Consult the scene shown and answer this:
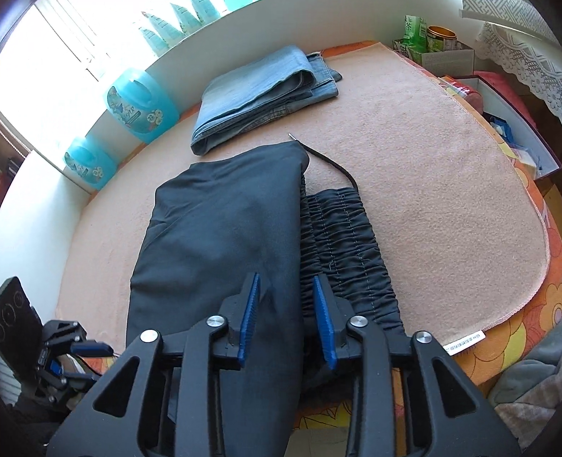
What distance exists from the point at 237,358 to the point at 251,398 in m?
0.067

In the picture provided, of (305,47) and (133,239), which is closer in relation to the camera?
(133,239)

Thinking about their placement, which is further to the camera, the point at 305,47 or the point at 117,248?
the point at 305,47

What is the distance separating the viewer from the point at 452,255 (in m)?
0.140

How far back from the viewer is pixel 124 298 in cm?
26.6

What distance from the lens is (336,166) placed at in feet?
0.721

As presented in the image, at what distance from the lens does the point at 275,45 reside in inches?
15.49

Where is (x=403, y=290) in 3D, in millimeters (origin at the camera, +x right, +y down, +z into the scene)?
(94, 48, 146)

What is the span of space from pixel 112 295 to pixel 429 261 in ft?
1.440

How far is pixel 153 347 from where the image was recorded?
0.188 feet

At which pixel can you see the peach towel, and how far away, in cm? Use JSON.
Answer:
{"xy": [444, 183], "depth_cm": 16.7}

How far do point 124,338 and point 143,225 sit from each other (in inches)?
7.51

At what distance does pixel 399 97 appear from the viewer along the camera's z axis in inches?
9.36

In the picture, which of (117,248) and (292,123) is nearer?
(292,123)

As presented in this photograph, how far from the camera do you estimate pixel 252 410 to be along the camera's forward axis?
0.310 feet

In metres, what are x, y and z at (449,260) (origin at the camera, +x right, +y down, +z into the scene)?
(0.135, 0.027, 0.139)

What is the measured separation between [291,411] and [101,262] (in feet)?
1.519

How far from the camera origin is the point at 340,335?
2.71 inches
